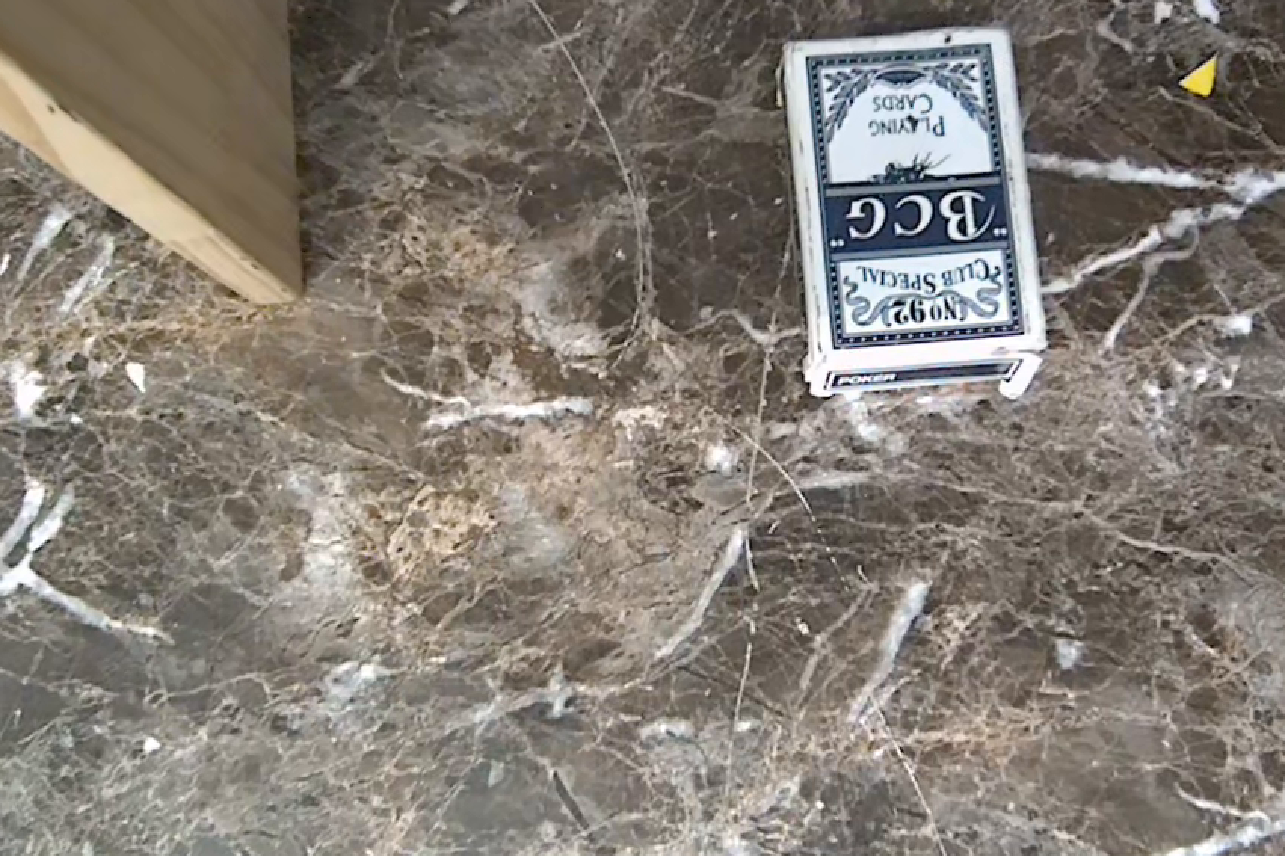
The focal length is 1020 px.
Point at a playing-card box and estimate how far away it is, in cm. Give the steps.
Position in the image: (908, 115)
Edge pixels: (902, 36), (927, 383)
Apparent span = √((927 − 902)² + (383 − 36)²) = 348 px
Real span ≈ 9.4 cm
Depth = focal length × real span ÷ apparent span = 1020 × 9.4 ÷ 348 = 27.6 cm
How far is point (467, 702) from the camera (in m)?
0.283
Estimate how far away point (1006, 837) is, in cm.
28.3
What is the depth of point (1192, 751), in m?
0.289
